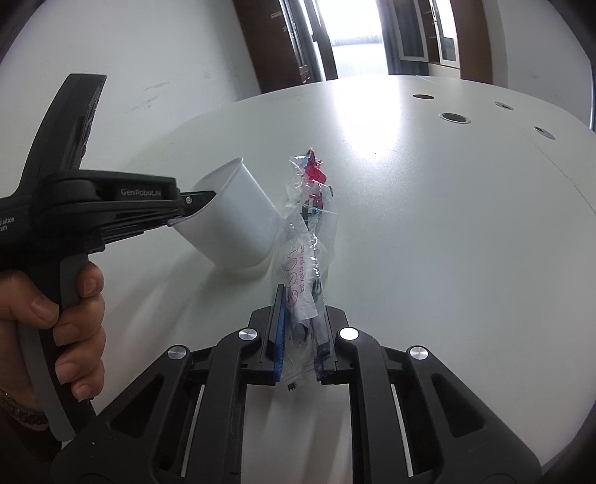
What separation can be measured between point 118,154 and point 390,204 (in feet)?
3.279

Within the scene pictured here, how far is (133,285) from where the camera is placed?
0.638 ft

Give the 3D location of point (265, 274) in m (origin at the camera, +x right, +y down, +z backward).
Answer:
(-0.023, 0.028, -0.167)

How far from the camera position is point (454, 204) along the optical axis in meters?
0.169

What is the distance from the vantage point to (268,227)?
16.9 centimetres

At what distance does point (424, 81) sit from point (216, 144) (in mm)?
775

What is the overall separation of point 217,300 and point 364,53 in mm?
3530

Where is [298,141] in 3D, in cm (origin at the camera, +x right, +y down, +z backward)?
(0.4, -14.9, -34.1)

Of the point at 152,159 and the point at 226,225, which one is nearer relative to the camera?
the point at 226,225

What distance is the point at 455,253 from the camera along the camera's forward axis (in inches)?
5.38

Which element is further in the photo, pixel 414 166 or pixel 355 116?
pixel 355 116

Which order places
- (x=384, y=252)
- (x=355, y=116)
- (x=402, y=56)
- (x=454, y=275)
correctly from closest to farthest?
(x=454, y=275) → (x=384, y=252) → (x=355, y=116) → (x=402, y=56)

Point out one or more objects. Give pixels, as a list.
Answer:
- clear wrapper [307,238]

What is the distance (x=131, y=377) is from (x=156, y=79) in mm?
1279

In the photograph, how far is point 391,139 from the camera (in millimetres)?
282

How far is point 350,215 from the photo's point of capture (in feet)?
0.631

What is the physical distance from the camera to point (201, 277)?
0.593 feet

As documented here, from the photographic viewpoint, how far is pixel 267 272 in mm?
168
